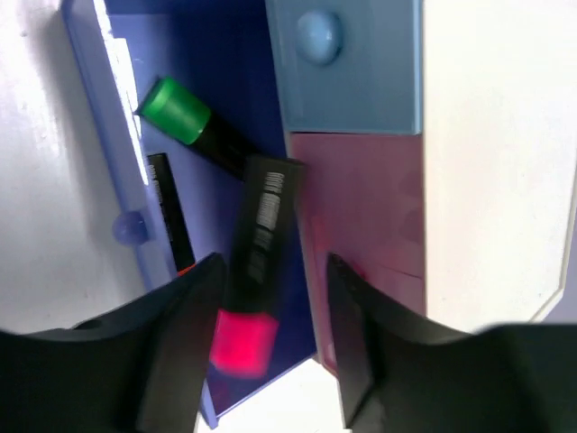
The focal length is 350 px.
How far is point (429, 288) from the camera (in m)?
0.141
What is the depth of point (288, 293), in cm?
29.7
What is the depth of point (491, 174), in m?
0.155
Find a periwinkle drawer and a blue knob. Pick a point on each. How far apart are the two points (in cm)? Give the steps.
Periwinkle drawer: pixel (347, 54), depth ≈ 13.1 cm
Blue knob: pixel (319, 29), depth ≈ 13.0 cm
Difference across the image ≈ 1.4 cm
Depth difference = 13.1 - 13.0 = 0.1 cm
Distance = √(difference across the image² + depth difference²) = √(1.4² + 0.1²) = 1.4 cm
